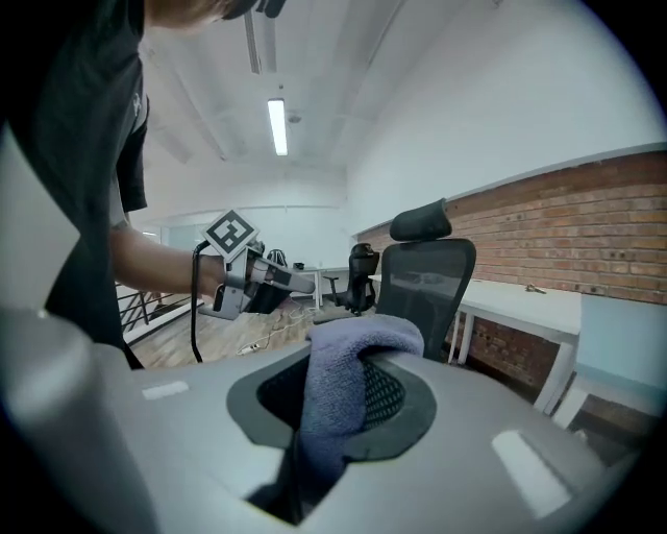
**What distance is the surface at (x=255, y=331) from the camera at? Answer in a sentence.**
The depth is 1.93 m.

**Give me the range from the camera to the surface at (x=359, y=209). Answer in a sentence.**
Its depth is about 2.89 m.

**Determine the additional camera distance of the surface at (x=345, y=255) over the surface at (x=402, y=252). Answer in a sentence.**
The gap is 2.81 m.

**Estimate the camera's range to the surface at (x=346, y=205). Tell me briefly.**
Around 3.54 m.

